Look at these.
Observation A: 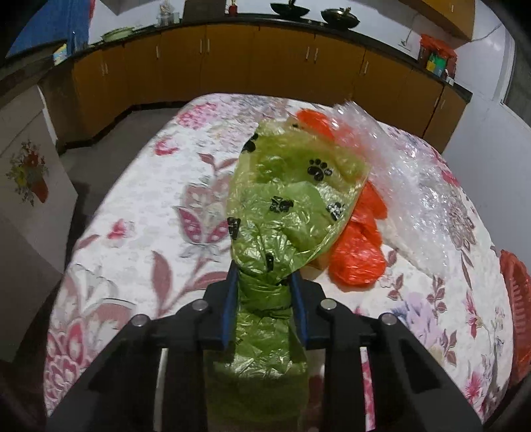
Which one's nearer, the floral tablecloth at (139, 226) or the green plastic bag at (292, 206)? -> The green plastic bag sits closer.
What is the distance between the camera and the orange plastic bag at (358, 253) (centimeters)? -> The orange plastic bag at (358, 253) sits about 12.9 centimetres away.
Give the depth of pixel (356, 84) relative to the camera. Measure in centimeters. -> Its depth is about 117.6 centimetres.
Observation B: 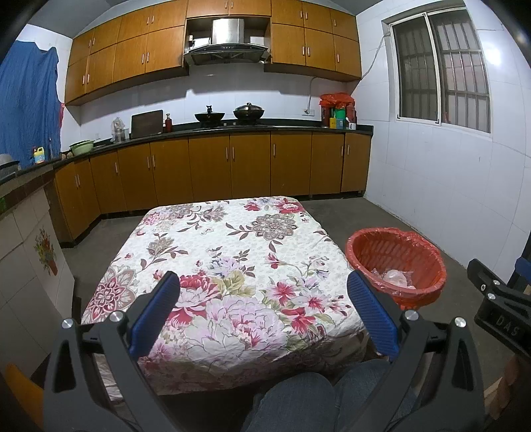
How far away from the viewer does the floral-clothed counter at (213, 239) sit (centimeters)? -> Approximately 50.9 centimetres.
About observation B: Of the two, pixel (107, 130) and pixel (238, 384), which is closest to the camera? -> It's pixel (238, 384).
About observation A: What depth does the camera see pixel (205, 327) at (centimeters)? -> The depth is 6.5 centimetres.
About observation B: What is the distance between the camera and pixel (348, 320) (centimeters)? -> About 27.8 centimetres.
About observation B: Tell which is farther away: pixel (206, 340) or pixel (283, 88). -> I'd go with pixel (283, 88).
